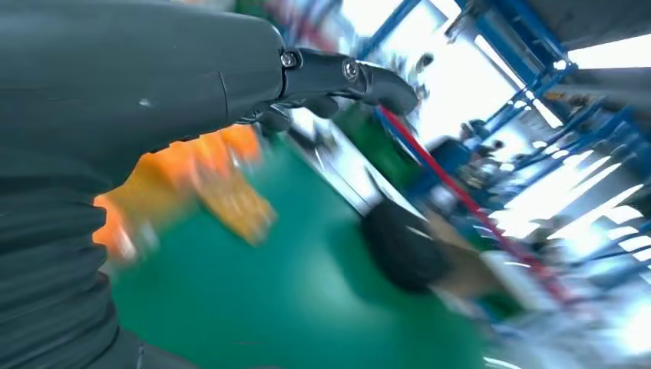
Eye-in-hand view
(1) For this image, determine the depth of the spot at pixel (394, 179).
Solution: 2.7 m.
(2) Give the depth of the spot at pixel (395, 178) relative to the camera.
Solution: 2.7 m.
